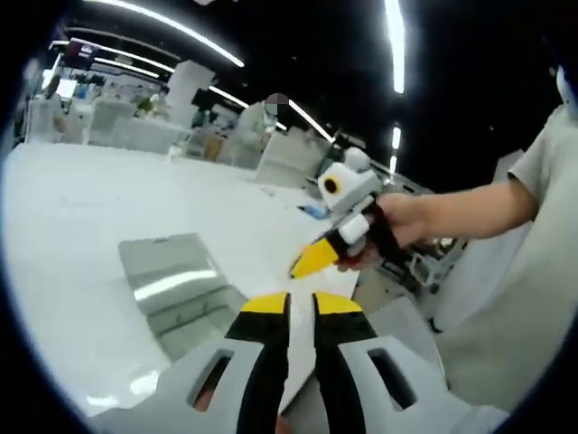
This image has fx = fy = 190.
The range offset of point <162, 75> beyond point <405, 297> is two thousand seven hundred forty-two millimetres.
Between point <423, 113> and point <333, 259>, the more distant from the lens is point <423, 113>.
Looking through the camera, point <409, 220> is about two hundred forty-three millimetres away.
The scene depth at point <169, 331> is one hundred eighty-four millimetres.
The camera's distance to point <232, 209> comes out to six hundred ninety-nine millimetres.
The vector from point <423, 113> to point <333, 259> has a length of three thousand nine hundred fourteen millimetres.
